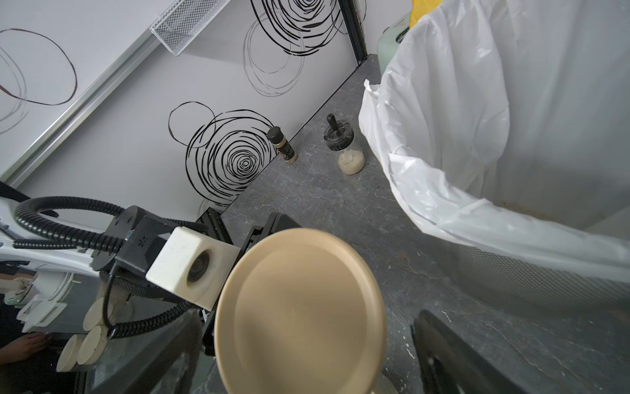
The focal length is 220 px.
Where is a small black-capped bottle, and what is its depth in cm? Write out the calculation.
Location: (274, 136)
Endpoints: (270, 128), (292, 162)
Size in the image = sqrt((292 - 270)^2 + (162 - 128)^2) = 40 px
True size ≈ 10.9 cm
Distance from the camera = focal length * true size / size in the image = 220 * 10.9 / 40 = 60.0 cm
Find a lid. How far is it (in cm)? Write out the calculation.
Location: (300, 326)
Endpoints: (217, 311), (384, 311)
Size in the image = 384 - 217 = 167 px
True size ≈ 7.4 cm
Distance from the camera = focal length * true size / size in the image = 220 * 7.4 / 167 = 9.7 cm
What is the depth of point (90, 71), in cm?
45.3
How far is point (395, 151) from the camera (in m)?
0.16
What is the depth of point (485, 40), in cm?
21.9
